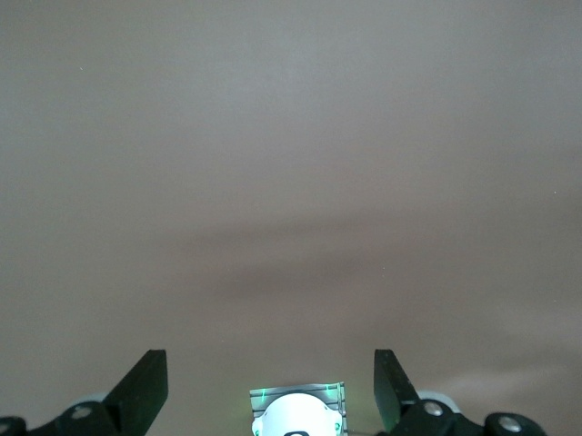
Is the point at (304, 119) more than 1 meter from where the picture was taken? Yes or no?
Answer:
No.
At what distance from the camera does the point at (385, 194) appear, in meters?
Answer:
Approximately 0.629 meters.
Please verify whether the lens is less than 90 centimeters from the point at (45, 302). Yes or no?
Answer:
Yes.
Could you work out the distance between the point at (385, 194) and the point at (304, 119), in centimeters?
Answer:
About 19.5 centimeters, straight-line.
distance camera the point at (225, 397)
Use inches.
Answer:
The camera is 28.5 inches from the point at (225, 397).
